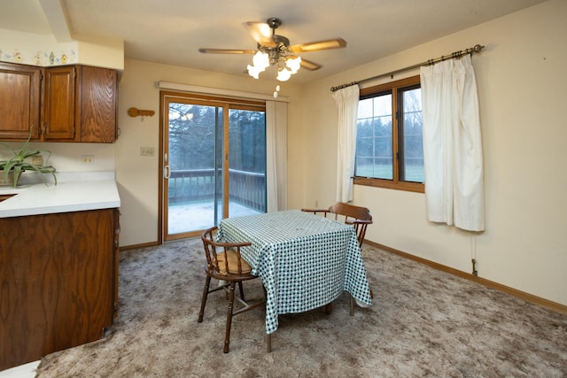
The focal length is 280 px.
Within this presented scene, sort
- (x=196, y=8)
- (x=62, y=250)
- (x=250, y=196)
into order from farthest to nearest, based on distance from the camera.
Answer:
(x=250, y=196), (x=196, y=8), (x=62, y=250)

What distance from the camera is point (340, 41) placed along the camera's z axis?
216 centimetres

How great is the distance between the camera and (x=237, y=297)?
7.50ft

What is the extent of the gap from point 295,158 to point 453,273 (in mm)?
3001

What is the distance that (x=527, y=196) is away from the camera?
2451 millimetres

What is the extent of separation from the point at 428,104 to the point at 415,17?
0.89m

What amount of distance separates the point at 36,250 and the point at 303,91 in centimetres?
436

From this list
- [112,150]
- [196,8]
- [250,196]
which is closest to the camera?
[196,8]

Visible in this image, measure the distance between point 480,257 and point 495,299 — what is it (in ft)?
1.48

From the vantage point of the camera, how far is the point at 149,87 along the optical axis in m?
3.76

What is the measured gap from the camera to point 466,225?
109 inches

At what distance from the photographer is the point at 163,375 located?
5.18 ft

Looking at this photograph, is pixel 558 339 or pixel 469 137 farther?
pixel 469 137

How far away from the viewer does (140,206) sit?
378 cm

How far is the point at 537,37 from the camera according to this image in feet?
7.71

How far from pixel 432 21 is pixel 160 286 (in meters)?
3.58

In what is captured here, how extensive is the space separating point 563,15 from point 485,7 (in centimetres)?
54

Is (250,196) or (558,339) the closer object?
(558,339)

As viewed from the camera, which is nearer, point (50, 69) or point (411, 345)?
point (411, 345)

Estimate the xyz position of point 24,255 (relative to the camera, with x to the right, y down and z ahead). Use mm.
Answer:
(-1527, 392, 1667)

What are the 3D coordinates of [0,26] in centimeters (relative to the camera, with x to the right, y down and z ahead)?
(-260, -150, 260)

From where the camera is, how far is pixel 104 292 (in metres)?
1.88

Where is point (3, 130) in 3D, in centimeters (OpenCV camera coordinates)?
(-260, -54, 263)
